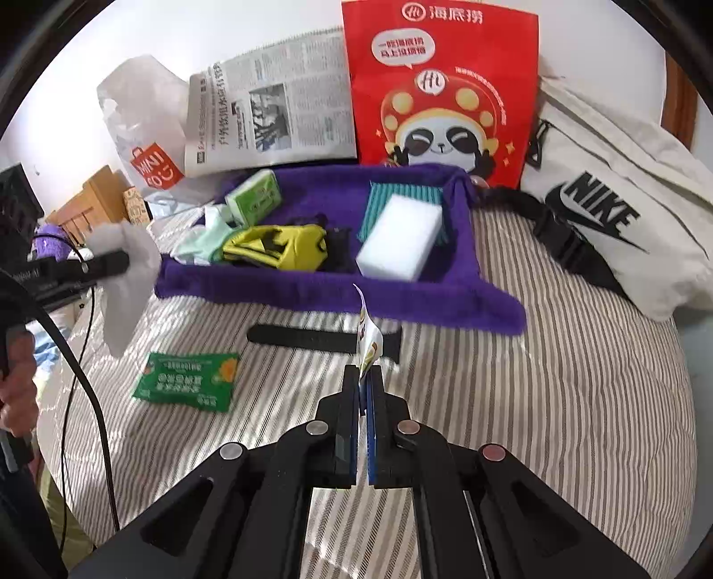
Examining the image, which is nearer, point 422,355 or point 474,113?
point 422,355

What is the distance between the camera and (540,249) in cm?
26.8

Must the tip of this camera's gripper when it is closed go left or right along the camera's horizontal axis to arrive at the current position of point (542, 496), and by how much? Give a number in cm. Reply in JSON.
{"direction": "right", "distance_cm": 4.4}

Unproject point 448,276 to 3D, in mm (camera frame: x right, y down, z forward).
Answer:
(73, -22, 223)

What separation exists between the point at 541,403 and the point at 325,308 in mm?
195

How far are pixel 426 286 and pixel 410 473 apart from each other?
15.2 cm

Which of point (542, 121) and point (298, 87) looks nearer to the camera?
point (542, 121)

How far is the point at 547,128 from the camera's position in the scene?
223 millimetres

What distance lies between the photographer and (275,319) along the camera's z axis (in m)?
0.240

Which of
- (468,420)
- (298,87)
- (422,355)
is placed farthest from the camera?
(298,87)

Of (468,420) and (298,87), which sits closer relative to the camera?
(468,420)

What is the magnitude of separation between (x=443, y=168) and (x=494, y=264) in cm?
14.6

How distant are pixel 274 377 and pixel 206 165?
33.5 centimetres

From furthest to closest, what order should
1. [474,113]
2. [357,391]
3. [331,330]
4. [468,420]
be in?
1. [474,113]
2. [331,330]
3. [468,420]
4. [357,391]

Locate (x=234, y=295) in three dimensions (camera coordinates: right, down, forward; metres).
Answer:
(-0.125, -0.008, 0.248)

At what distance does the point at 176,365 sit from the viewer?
215 mm

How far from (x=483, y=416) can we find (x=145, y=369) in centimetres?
31.5

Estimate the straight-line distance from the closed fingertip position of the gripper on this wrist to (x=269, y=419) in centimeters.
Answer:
10.1

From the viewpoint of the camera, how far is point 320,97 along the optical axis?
285mm

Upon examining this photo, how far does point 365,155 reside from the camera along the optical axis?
1.125 ft

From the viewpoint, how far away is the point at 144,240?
148mm

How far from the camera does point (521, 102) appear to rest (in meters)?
0.216

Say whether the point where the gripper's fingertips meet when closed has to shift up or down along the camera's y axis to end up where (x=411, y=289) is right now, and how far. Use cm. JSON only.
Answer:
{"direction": "up", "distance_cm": 4.6}

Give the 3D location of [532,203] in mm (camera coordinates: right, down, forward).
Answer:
(218, -128, 286)

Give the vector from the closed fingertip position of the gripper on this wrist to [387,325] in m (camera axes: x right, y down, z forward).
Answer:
(0.020, -0.018, 0.094)

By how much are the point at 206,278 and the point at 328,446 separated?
0.237 metres

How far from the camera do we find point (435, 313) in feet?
0.691
